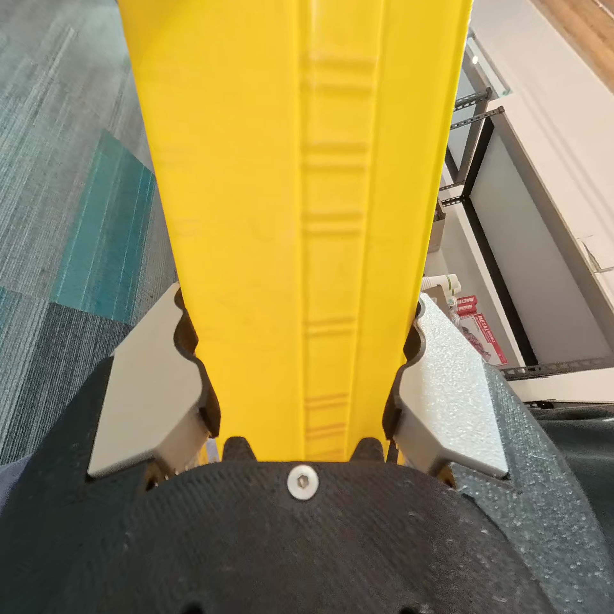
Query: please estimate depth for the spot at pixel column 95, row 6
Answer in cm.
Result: 133 cm
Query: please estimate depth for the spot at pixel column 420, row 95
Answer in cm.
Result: 8 cm
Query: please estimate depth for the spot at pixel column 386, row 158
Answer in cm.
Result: 9 cm
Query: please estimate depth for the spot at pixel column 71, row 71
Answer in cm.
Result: 114 cm
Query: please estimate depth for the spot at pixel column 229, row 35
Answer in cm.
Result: 7 cm
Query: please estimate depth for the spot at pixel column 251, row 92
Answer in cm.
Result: 7 cm
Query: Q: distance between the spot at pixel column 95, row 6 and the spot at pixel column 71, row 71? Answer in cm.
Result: 56 cm
